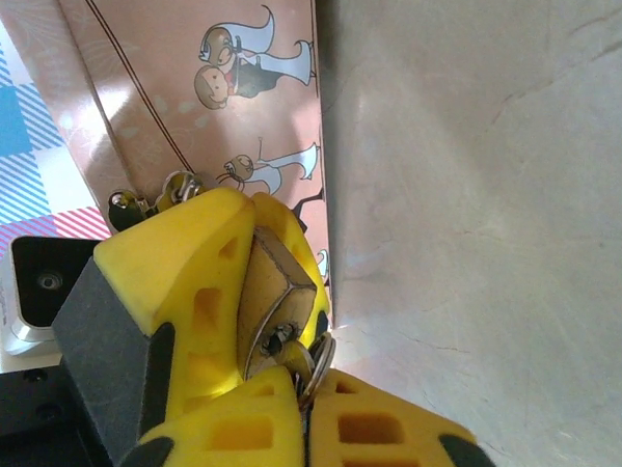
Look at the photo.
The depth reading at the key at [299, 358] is 3.5 in.
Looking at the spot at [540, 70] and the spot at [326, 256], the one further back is the spot at [326, 256].
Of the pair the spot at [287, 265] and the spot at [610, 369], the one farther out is the spot at [287, 265].
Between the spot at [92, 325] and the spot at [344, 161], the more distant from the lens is the spot at [344, 161].
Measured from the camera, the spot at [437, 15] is 3.5 in away.
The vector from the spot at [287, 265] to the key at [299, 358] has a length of 0.9 in.
